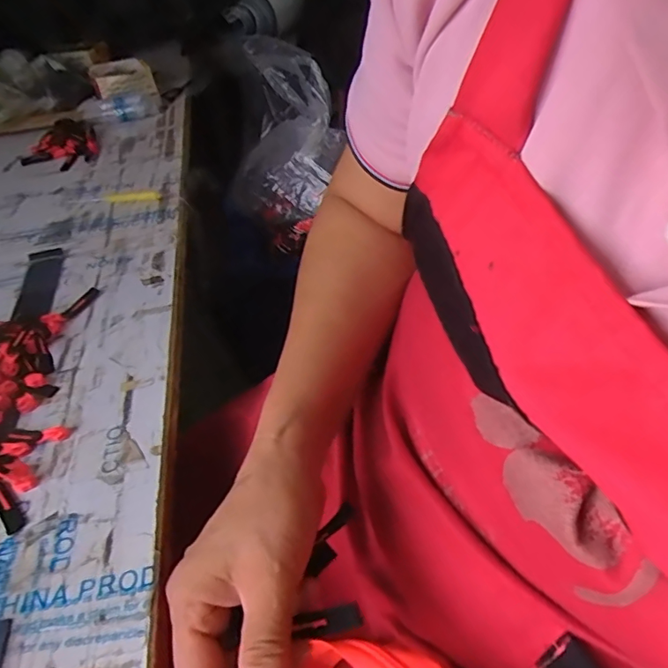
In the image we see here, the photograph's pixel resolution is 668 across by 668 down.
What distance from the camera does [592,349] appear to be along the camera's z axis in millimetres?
169

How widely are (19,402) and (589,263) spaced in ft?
1.459

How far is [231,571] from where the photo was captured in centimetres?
23.9

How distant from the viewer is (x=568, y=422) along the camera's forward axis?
169 millimetres

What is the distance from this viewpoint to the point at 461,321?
226 mm

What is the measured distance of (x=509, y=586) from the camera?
254 millimetres

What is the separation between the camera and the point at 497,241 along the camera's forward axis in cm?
19.4

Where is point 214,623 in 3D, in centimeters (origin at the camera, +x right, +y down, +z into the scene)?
(-5.6, 13.5, 23.7)

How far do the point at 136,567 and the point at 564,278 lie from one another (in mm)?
313

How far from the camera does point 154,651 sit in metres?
0.297

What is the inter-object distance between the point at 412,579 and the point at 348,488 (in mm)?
80

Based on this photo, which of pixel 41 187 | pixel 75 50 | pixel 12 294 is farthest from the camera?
pixel 75 50

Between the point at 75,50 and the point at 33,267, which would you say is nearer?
the point at 33,267

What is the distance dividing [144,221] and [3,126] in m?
0.409

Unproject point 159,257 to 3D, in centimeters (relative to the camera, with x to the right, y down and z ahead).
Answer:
(-19.8, -8.6, 57.6)

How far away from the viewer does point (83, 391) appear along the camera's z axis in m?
0.445

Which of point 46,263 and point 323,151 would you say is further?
point 323,151

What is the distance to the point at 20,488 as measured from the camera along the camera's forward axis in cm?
37.9

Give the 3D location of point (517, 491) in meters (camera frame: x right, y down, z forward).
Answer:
(0.081, 0.069, 0.224)

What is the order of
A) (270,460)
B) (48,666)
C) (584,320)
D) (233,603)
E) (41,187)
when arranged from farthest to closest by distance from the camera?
(41,187)
(48,666)
(270,460)
(233,603)
(584,320)

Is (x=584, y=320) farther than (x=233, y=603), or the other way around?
(x=233, y=603)
